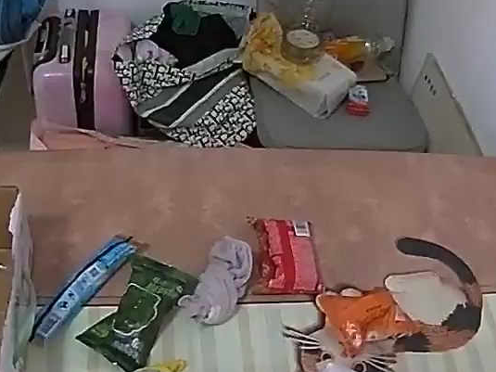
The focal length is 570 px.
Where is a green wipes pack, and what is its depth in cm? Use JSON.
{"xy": [139, 308], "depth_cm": 57.7}
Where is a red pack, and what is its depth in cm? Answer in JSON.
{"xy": [287, 251], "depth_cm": 64.5}
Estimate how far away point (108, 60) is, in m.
1.184
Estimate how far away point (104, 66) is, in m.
1.173
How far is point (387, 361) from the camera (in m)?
0.613
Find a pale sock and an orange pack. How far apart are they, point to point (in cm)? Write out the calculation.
Pale sock: pixel (222, 285), depth ≈ 60.4 cm
Orange pack: pixel (362, 317), depth ≈ 59.8 cm
Gap in the image plane ≈ 15.2 cm
Depth gap = 60.4 − 59.8 = 0.6 cm
Distance = √(gap in the image plane² + depth gap²) = √(15.2² + 0.6²) = 15.2 cm
